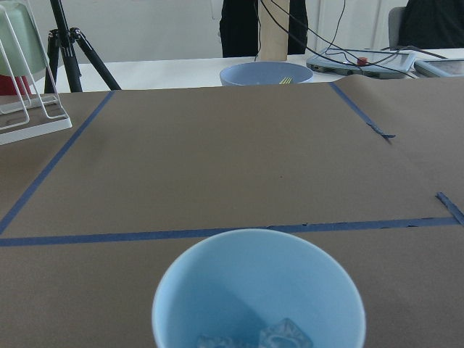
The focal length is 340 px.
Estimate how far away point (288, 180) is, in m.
0.35
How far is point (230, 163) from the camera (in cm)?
38.2
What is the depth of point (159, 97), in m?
0.58
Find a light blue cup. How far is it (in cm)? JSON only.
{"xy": [241, 280], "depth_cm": 16.6}
